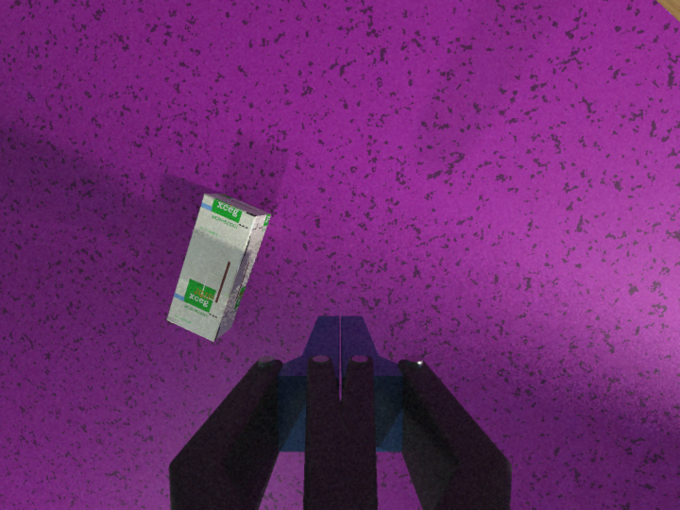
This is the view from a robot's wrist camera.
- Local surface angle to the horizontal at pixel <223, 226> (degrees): 0
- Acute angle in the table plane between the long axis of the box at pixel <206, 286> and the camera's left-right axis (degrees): 68
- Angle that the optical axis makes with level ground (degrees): 77
